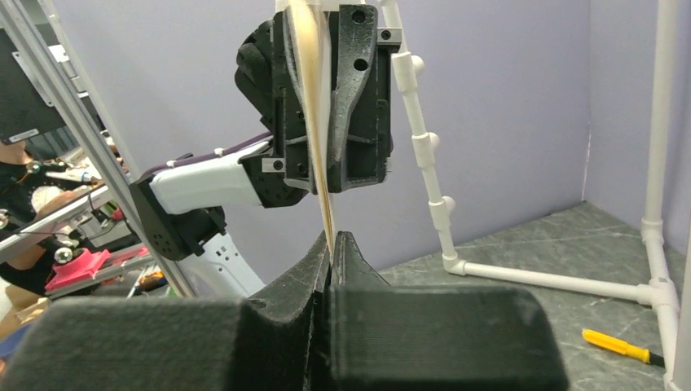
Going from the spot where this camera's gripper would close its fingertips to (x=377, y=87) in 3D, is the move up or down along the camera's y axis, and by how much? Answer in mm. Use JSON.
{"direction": "up", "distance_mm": 86}

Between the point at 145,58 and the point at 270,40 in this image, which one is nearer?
the point at 270,40

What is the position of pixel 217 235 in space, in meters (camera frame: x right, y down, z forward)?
(-0.196, 0.061, 0.516)

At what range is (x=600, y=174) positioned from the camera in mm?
848

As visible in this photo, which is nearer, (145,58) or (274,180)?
(274,180)

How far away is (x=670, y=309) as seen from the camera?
0.553 meters

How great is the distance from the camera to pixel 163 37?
26.45 inches

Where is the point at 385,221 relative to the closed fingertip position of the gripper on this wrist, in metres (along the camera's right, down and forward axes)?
(0.085, 0.049, 0.702)

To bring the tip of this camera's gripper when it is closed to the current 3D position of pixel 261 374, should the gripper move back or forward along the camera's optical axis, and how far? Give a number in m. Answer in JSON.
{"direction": "back", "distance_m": 0.107}

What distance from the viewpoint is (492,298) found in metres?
0.033

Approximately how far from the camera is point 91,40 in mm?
658

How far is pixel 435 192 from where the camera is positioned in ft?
2.328

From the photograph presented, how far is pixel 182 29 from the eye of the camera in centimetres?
67.2

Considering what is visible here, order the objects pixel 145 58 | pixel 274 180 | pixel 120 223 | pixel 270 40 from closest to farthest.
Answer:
pixel 270 40, pixel 274 180, pixel 145 58, pixel 120 223

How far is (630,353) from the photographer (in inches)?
20.77

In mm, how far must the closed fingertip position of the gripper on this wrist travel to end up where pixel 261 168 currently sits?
213

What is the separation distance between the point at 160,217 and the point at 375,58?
377 mm

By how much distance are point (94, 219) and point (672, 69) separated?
3.942 ft

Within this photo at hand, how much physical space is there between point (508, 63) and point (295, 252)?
64.1 cm

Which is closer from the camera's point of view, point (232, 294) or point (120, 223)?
point (232, 294)

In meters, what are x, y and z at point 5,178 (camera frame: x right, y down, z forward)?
(-1.147, -0.050, 1.158)

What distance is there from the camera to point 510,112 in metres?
0.794

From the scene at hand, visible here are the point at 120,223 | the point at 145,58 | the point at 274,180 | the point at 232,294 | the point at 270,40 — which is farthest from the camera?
the point at 120,223

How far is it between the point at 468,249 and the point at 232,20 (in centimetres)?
71.8

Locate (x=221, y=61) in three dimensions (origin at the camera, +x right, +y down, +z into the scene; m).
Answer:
(-0.261, -0.264, 0.702)

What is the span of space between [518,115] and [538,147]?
0.104m

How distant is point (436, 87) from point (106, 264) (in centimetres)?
127.6
